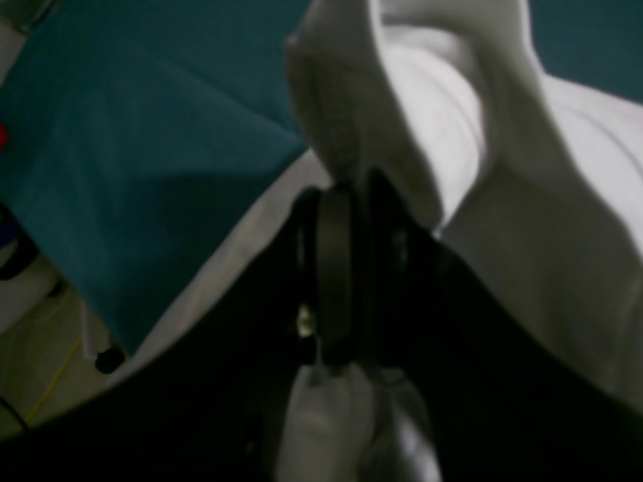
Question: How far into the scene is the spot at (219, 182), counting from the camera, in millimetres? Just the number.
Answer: 252

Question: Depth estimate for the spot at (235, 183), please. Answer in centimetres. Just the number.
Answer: 24.7

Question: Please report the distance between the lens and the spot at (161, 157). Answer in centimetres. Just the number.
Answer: 27.9

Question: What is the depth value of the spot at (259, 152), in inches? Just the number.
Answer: 9.7

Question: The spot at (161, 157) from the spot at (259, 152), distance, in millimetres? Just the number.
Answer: 76

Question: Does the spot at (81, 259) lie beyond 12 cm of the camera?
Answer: Yes

